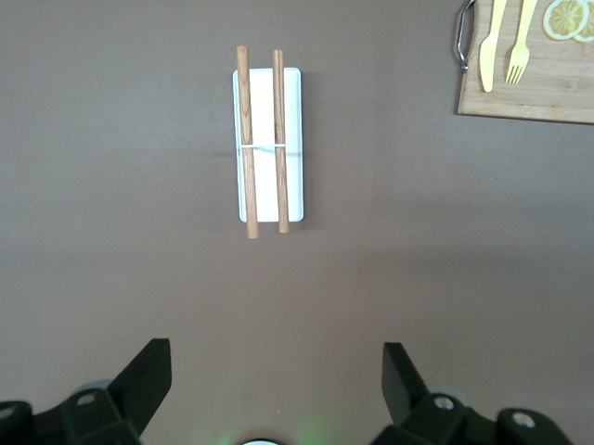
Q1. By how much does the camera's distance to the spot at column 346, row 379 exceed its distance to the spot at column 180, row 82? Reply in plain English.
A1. By about 3.5in.

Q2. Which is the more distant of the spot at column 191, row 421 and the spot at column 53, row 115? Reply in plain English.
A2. Probably the spot at column 191, row 421.

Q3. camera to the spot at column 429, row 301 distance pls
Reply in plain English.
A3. It's 24.5in away.

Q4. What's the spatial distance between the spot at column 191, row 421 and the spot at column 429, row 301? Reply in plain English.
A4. They're about 19.6in apart.

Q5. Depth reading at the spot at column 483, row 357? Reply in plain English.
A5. Looks like 25.1in.

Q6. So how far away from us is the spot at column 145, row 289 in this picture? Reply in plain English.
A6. Roughly 24.9in.

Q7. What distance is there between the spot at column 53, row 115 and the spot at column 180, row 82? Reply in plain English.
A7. That's roughly 8.6in.

